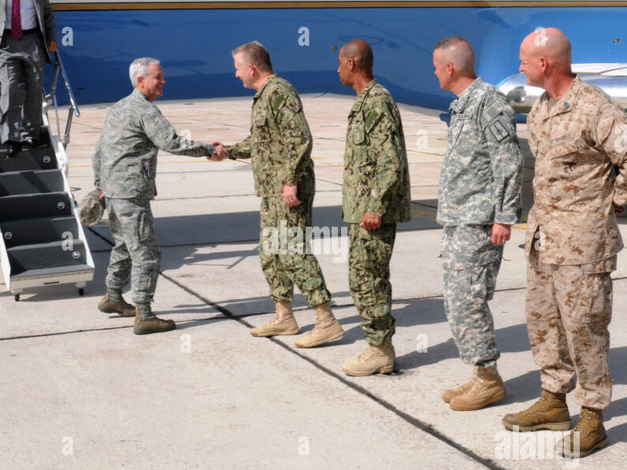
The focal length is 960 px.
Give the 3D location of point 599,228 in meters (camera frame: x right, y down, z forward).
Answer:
(1.45, -0.03, 4.90)

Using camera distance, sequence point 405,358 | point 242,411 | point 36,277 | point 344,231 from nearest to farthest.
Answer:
point 242,411 < point 405,358 < point 36,277 < point 344,231

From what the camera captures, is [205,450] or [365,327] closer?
[205,450]

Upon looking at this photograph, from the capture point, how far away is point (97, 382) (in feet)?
20.8

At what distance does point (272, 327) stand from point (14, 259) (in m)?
2.72

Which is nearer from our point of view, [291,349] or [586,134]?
[586,134]

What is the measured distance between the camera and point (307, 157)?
22.9 ft

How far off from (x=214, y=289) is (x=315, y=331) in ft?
6.87

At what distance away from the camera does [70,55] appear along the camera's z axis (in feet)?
33.3

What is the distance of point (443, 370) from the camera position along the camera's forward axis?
6.55m

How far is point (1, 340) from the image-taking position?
7.31 m

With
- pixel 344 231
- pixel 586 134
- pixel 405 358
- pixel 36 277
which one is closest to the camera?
pixel 586 134

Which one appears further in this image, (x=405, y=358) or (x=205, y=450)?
(x=405, y=358)

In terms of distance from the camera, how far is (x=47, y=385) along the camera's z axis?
6.26 meters

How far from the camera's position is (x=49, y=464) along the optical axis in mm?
5024

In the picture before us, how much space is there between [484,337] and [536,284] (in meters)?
0.67

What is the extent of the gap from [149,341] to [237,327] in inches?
28.7

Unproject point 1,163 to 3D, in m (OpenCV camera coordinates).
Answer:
(-3.11, -0.71, 9.63)

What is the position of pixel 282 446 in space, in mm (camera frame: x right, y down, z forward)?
(-170, 1160, 5233)

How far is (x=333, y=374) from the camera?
21.2 feet

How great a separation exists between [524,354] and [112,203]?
133 inches

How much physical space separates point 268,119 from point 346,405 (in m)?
2.28

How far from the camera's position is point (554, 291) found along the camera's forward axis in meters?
5.20
